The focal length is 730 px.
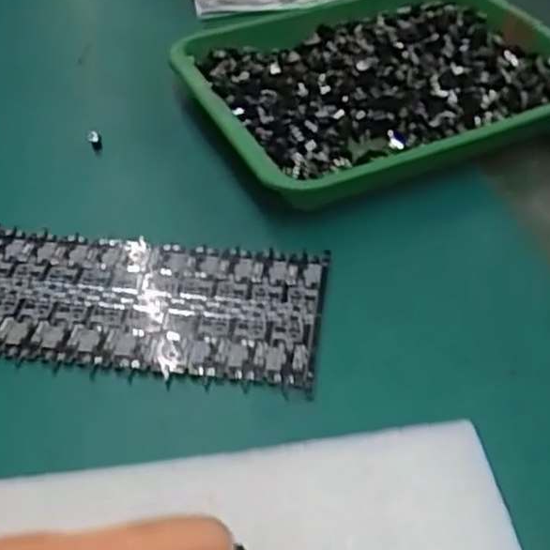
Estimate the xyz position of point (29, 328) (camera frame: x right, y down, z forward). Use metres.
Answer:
(-0.104, 0.023, 0.308)

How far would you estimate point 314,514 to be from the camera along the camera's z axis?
9.25 inches

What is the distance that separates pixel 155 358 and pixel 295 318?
6.1 cm

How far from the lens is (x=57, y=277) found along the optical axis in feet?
1.081

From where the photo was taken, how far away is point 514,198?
371mm

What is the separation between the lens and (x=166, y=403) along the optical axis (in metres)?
0.295

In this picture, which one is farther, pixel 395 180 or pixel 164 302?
pixel 395 180

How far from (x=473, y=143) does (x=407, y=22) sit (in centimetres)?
15.0

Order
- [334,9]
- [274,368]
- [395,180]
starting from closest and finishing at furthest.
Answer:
[274,368] → [395,180] → [334,9]

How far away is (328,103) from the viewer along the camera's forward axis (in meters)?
0.412

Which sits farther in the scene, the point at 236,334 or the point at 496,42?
the point at 496,42

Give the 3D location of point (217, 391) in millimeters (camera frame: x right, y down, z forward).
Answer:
(-23, 47, 289)

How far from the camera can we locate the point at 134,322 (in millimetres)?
310

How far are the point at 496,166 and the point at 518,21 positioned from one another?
0.424 feet

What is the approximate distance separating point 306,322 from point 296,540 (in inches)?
4.00

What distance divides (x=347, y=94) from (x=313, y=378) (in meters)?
0.194

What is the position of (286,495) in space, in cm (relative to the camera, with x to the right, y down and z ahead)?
(0.4, 7.3, 24.0)

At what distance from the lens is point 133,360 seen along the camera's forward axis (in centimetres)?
29.3

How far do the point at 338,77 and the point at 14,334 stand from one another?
0.233 meters

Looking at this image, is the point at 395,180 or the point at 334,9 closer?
the point at 395,180

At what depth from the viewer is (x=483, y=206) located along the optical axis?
1.214 feet

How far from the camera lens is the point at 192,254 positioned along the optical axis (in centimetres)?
33.5

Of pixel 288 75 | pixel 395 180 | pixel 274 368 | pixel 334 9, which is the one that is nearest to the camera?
pixel 274 368
